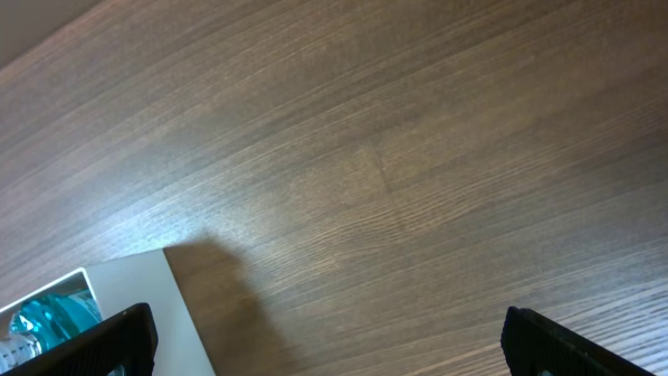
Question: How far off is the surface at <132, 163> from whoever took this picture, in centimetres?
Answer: approx. 41 centimetres

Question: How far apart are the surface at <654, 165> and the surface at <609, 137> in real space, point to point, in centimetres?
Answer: approx. 4 centimetres

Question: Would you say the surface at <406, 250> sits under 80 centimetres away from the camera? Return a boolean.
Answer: true

